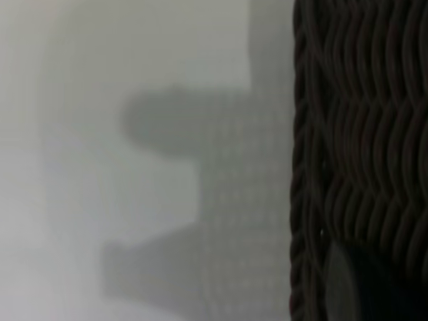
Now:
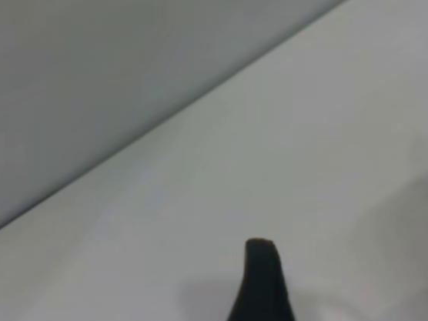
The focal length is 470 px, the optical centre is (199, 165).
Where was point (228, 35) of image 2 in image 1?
out of view
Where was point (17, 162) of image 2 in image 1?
out of view
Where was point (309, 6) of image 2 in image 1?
out of view
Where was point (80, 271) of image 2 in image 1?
out of view
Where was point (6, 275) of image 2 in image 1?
out of view
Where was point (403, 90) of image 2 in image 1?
out of view
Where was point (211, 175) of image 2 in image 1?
out of view
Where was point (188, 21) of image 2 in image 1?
out of view
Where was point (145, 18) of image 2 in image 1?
out of view
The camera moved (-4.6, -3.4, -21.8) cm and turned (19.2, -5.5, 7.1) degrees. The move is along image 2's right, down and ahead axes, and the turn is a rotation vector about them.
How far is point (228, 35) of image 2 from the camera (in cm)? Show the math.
In image 1: out of view, so can't triangulate
Depth ≈ 47.4 cm
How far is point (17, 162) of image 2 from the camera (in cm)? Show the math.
In image 1: out of view, so can't triangulate
Depth ≈ 44.4 cm
